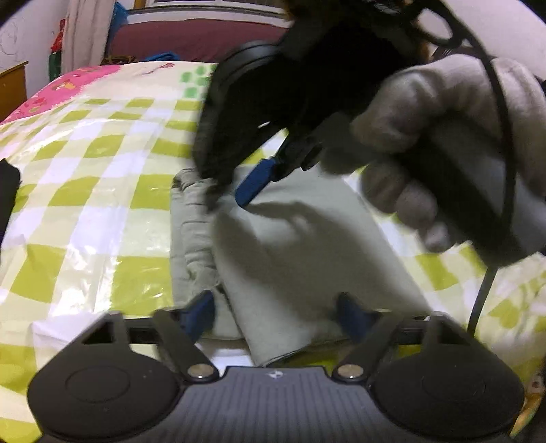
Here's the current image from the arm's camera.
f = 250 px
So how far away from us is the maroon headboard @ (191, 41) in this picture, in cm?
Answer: 151 centimeters.
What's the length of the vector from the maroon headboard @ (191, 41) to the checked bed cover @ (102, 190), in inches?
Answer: 80 inches.
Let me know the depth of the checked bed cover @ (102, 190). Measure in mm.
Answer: 241 millimeters.
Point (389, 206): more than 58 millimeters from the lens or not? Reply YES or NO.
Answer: YES.
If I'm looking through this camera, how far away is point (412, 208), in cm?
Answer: 10 centimeters.
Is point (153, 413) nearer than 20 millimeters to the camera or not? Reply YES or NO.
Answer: NO.
